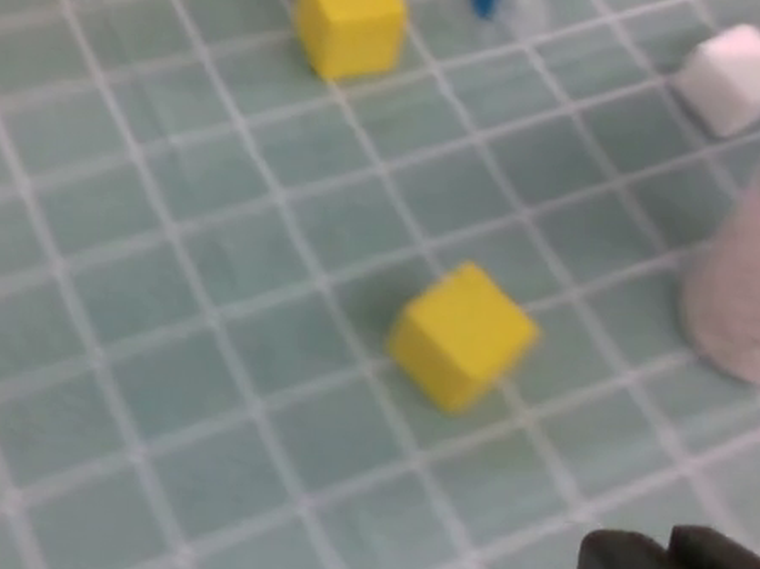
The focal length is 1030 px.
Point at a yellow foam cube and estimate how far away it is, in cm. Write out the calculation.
Pixel: (352, 9)
Endpoints: (296, 23), (405, 6)
Apparent size = sqrt((405 - 296)^2 + (23 - 6)^2) = 110 px
Physical size ≈ 5.2 cm
Distance = focal length * physical size / apparent size = 1030 * 5.2 / 110 = 48.7 cm
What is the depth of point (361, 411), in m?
0.40
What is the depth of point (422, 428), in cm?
40.1
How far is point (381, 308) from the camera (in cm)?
42.4
